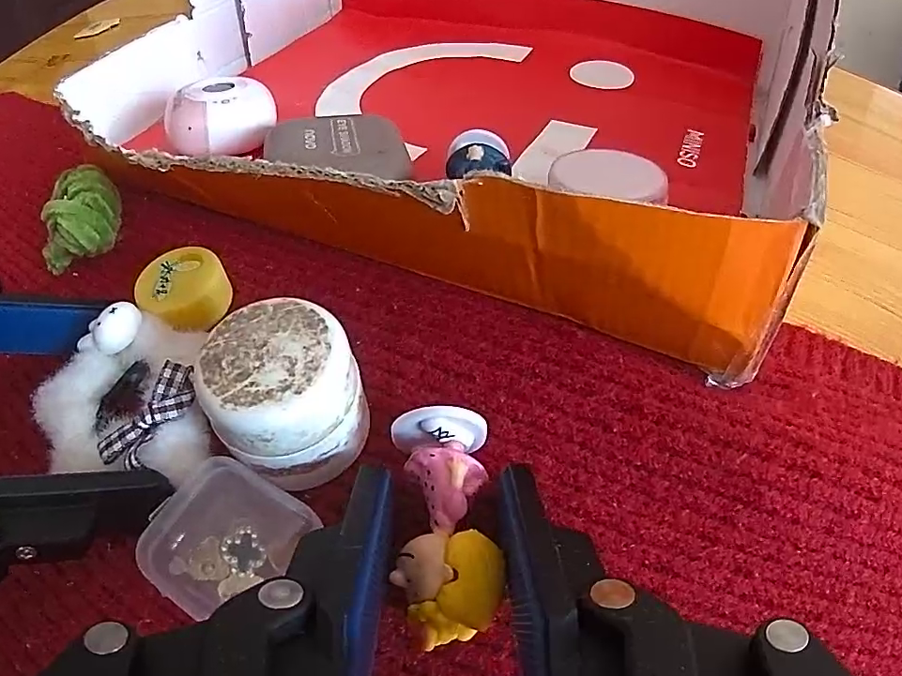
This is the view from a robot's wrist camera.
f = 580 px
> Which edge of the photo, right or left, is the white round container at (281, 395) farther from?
Right.
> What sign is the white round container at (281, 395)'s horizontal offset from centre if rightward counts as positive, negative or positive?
Negative.
